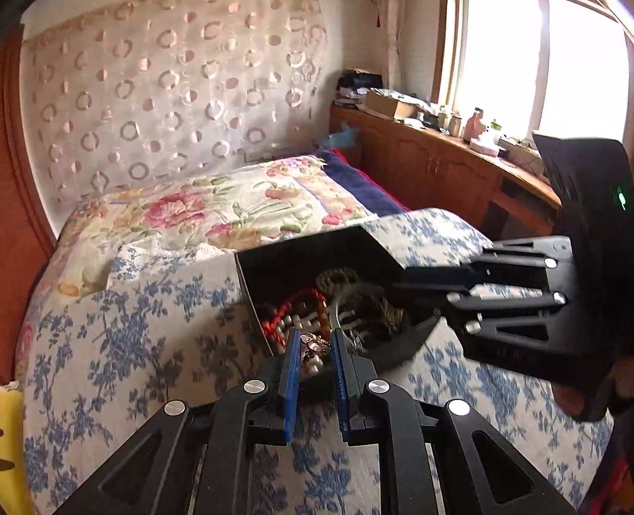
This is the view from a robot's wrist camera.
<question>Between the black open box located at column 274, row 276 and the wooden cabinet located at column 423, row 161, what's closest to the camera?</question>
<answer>The black open box is closer.</answer>
